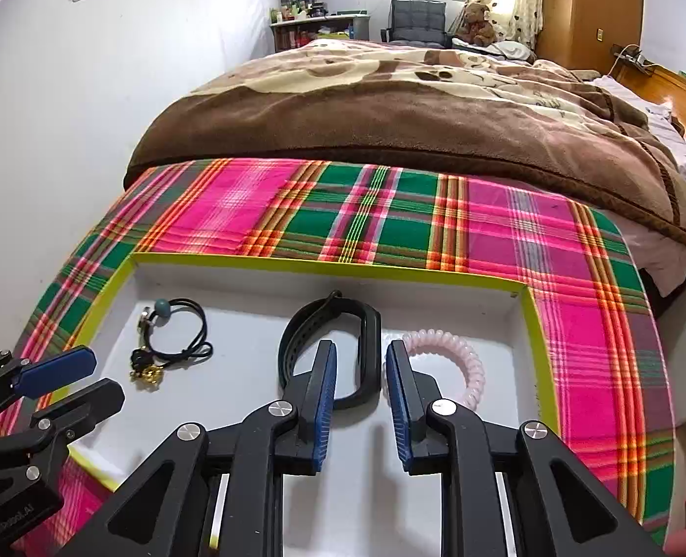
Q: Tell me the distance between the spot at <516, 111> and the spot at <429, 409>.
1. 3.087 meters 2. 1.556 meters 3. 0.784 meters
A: 3
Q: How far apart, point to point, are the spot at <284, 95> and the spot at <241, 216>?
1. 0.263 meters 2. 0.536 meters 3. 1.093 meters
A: 2
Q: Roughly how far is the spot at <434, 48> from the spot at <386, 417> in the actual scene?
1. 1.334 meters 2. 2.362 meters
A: 2
